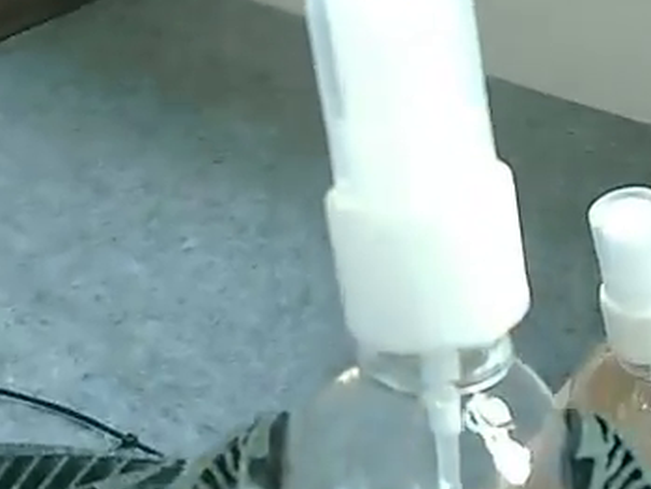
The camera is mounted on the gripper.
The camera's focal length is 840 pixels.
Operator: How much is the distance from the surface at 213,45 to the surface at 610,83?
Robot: Somewhere around 11.0 inches.
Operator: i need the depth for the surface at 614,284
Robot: I'd estimate 7.4 inches.
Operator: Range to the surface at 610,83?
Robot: That's 18.3 inches.
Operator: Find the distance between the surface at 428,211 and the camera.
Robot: The depth is 3.4 inches.
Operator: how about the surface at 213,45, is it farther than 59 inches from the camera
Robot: nope
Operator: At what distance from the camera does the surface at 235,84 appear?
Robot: About 22.0 inches from the camera.
